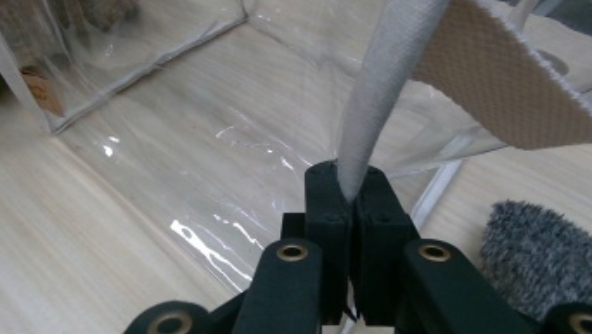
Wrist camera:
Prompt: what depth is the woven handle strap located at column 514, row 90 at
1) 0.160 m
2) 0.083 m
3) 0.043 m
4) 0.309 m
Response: 2

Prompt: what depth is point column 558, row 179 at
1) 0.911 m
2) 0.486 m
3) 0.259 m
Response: 3

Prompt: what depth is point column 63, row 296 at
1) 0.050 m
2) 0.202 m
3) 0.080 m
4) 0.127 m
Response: 2

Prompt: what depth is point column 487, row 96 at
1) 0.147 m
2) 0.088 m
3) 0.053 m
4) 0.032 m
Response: 2

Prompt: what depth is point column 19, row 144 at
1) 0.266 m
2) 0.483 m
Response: 1

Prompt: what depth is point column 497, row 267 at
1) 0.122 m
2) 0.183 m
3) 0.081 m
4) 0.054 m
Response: 2

